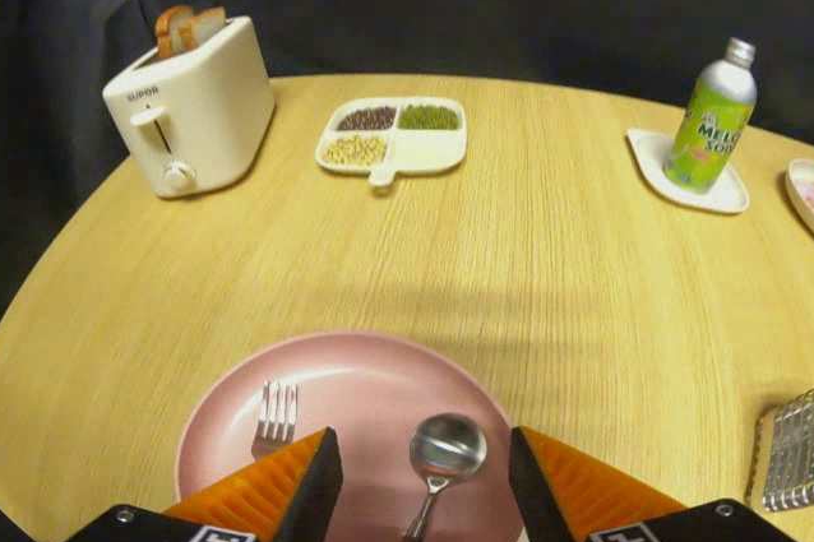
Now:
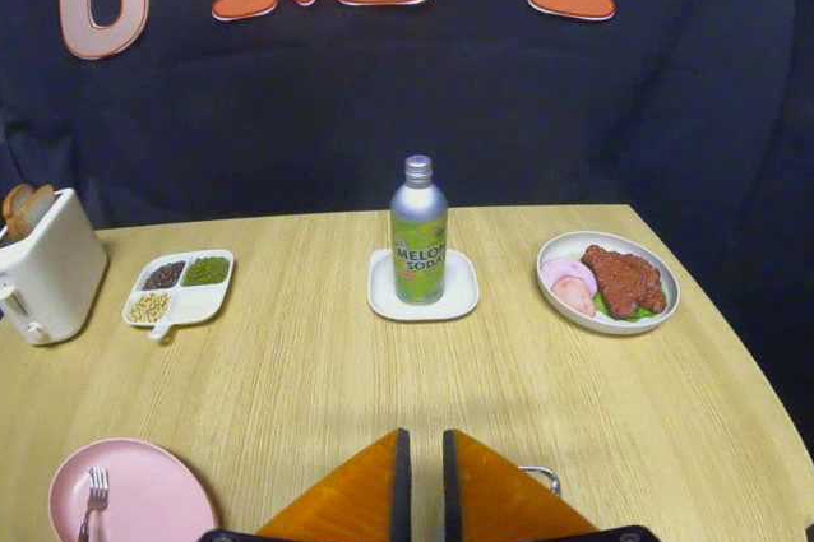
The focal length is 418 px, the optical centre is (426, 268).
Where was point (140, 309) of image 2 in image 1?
[341, 151]
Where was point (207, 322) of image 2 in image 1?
[444, 173]
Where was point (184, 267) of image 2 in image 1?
[394, 112]
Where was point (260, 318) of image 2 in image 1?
[515, 177]
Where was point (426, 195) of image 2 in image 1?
[747, 78]
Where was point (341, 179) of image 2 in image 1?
[561, 59]
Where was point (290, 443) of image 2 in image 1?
[591, 331]
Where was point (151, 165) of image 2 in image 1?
[331, 21]
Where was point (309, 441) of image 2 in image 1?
[615, 331]
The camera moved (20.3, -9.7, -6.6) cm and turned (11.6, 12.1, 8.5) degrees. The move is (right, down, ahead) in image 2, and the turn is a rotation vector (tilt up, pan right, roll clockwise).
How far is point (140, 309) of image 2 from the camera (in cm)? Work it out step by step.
Same point in image 1: (341, 151)
Lens distortion: too large to triangulate
Depth ≈ 48.1 cm
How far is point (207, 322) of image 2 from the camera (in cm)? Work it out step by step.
Same point in image 1: (444, 173)
Lens distortion: too large to triangulate
Depth ≈ 49.1 cm
